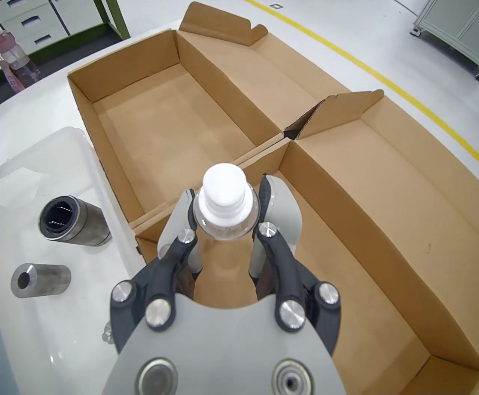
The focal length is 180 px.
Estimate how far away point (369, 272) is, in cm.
21.7
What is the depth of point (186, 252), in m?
0.08
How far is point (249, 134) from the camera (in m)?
0.29
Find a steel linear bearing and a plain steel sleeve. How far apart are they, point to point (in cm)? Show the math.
Steel linear bearing: at (73, 220), depth ≈ 18.9 cm
Plain steel sleeve: at (40, 281), depth ≈ 18.8 cm
Difference across the image ≈ 8.3 cm
Depth difference = 18.9 − 18.8 = 0.1 cm
Straight-line distance = √(difference across the image² + depth difference²) = √(8.3² + 0.1²) = 8.3 cm
